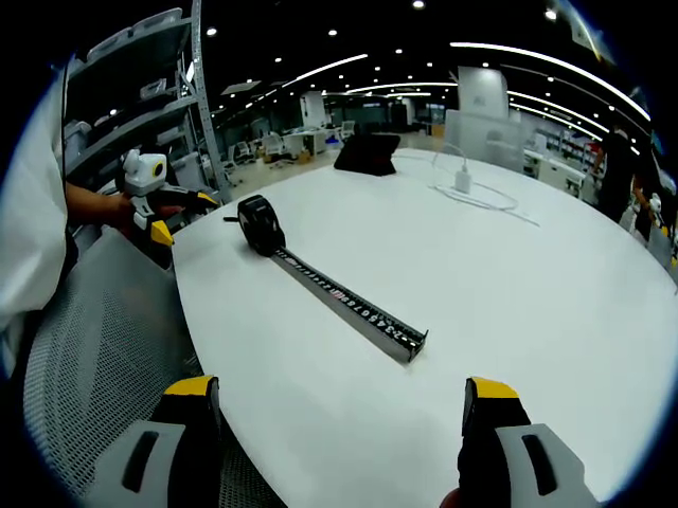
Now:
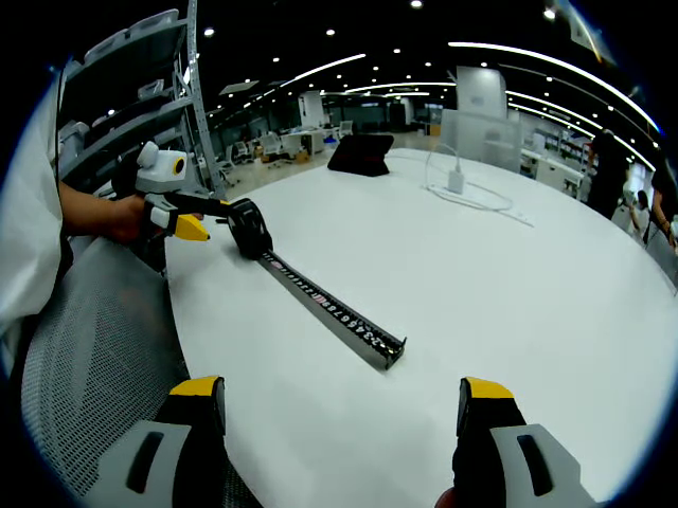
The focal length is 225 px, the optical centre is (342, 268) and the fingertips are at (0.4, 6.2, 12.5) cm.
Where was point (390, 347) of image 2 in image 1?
[413, 340]
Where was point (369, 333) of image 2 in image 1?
[390, 327]
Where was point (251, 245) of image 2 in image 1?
[263, 241]
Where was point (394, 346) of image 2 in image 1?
[416, 339]
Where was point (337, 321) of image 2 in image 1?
[357, 315]
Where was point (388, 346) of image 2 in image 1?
[410, 339]
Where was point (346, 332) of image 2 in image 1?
[368, 327]
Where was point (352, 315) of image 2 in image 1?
[372, 310]
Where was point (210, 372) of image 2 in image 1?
[216, 367]
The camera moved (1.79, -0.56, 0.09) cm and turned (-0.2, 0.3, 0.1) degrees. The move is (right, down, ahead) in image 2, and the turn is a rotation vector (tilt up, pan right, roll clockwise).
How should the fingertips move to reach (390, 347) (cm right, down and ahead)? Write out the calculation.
Match in image 1: (413, 340)
Lens distortion: too large to triangulate
Estimated depth ≈ 17.5 cm
Right of the camera ≈ 4.0 cm
Down from the camera ≈ 6.5 cm
From the fingertips = (right, down, depth) − fingertips = (4.0, 6.5, 17.5) − (0.4, 6.2, 12.5) = (3.6, 0.3, 5.0) cm
If I closed now, would that point be between the fingertips? no
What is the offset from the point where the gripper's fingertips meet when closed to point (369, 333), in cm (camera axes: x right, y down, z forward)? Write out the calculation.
Match in image 1: (390, 327)
Lens distortion: small
With the camera's turn undone = (390, 327) rotated by (0.2, -0.3, -0.1) degrees = (389, 326)
Parallax in x = 389 − 369 = 20 px
Pixels from centre = 389 − 342 = 47 px
Depth = (focal length × move right − pixels from centre × move ahead) / parallax = (225 × 1.79 − 47 × 0.09) / 20 = (402.75 − 4.23) / 20 = 398.52 / 20 = 19.9 cm
Right of the camera ≈ 2.5 cm
Down from the camera ≈ 6.0 cm
From the fingertips = (right, down, depth) − fingertips = (2.5, 6.0, 19.9) − (0.4, 6.2, 12.5) = (2.1, -0.2, 7.4) cm
If I closed now, would that point be between the fingertips? no
